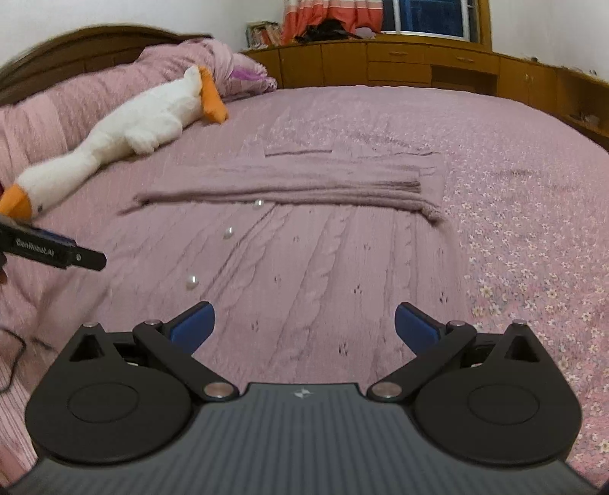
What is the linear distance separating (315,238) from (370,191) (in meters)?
0.09

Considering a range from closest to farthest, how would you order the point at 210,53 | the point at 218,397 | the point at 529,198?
1. the point at 218,397
2. the point at 529,198
3. the point at 210,53

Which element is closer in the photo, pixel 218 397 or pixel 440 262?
pixel 218 397

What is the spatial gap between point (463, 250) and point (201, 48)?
56.49 inches

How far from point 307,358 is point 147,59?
1.38 m

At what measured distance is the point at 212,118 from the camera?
867mm

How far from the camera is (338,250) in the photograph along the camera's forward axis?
25.5 centimetres

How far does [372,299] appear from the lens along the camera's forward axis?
8.19 inches

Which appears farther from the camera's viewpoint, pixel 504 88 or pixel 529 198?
pixel 504 88

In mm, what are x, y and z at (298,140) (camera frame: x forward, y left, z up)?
(577, 9, 208)

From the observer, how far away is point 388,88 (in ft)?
4.25

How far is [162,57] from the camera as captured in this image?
38.13 inches

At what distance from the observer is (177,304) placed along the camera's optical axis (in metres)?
0.22

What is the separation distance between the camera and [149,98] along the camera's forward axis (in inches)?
28.61

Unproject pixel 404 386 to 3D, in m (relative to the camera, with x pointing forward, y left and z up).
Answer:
(0.056, -0.023, -0.034)

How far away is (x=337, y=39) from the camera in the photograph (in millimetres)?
2008

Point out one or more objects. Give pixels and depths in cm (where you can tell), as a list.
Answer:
- band [289, 190]
- long white plush goose [126, 133]: 65.3 cm
- mauve cable-knit cardigan [324, 259]

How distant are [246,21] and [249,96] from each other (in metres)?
1.66
